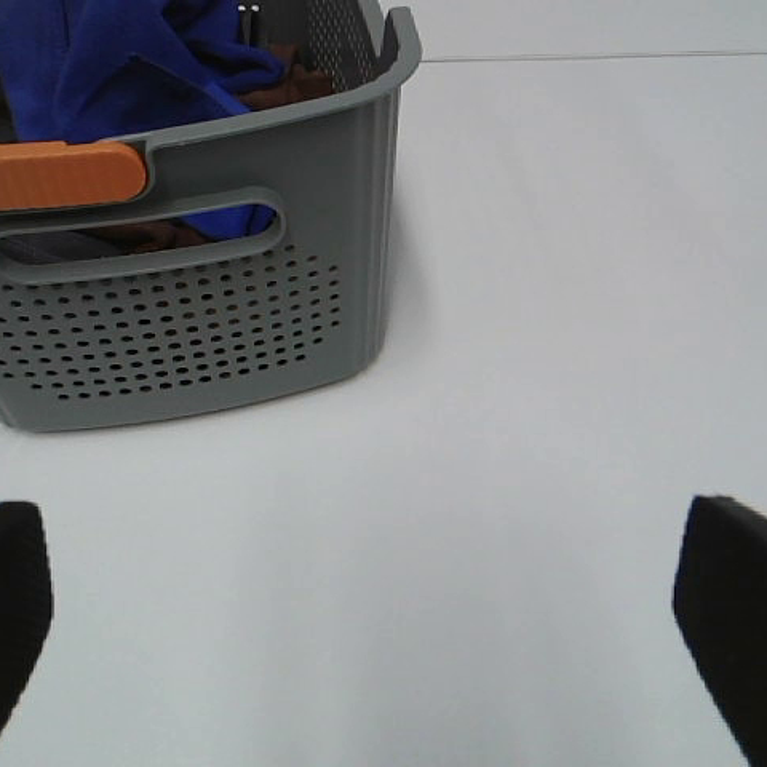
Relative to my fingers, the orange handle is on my left.
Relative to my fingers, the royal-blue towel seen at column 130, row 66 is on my left.
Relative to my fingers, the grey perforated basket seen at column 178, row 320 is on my left.
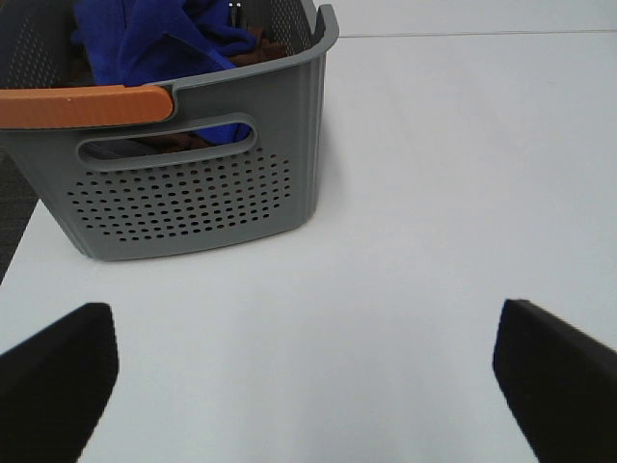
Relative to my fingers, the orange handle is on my left.
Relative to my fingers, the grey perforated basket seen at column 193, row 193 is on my left.
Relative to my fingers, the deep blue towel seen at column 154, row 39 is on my left.
